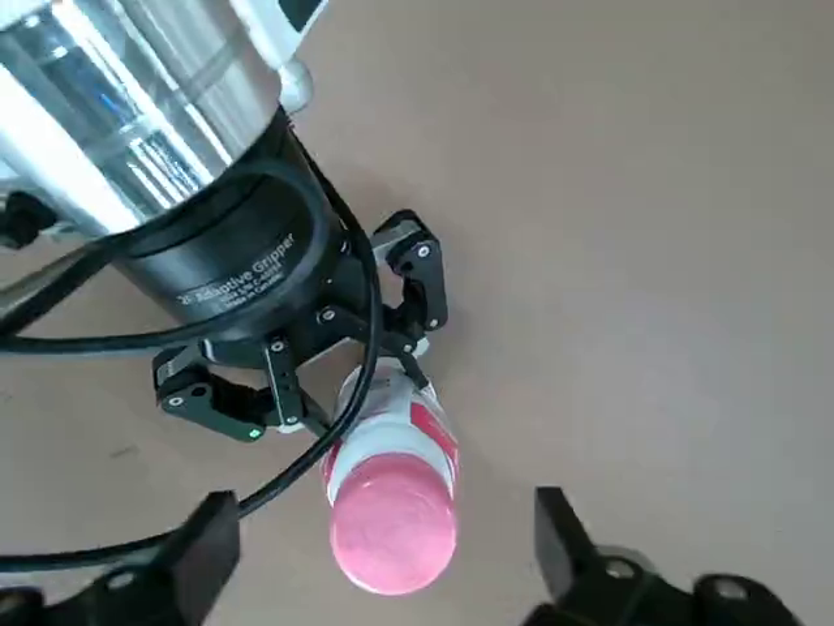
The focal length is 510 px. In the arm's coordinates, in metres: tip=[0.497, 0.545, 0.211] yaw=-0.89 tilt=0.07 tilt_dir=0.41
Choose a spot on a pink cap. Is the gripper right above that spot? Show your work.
Pink cap: at (394, 528)
Where the gripper would land: (391, 491)
Offset right in the picture ≈ 0.001 m
Offset up in the picture ≈ -0.011 m
Picture right, in the arm's axes = (cos(yaw), sin(yaw)) = (cos(-0.89), sin(-0.89)) = (0.629, -0.777)
Picture up, in the arm's axes = (-sin(yaw), cos(yaw)) = (0.777, 0.629)
Move = offset right × picture right + offset up × picture up = 0.001 × (0.629, -0.777) + (-0.011) × (0.777, 0.629) = (-0.008, -0.008) m
Target = tip + move = (0.497, 0.545) + (-0.008, -0.008) = (0.489, 0.537) m
Length of the move = √((-0.008)² + (-0.008)²) = 0.011 m
Lined up (within 0.02 m)? 0.011 < 0.02, so yes
